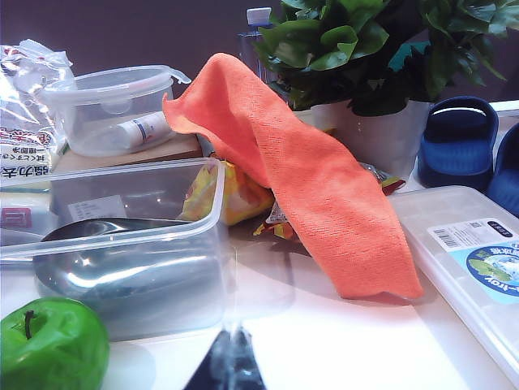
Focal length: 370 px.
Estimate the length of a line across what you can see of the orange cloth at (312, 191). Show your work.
Real size ≈ 30.5 cm
Endpoints: (197, 76), (417, 296)
Apparent size = √((417 - 197)² + (296 - 76)²) = 311 px
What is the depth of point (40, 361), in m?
0.218
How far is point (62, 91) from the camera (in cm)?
41.7
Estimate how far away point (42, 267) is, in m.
0.268
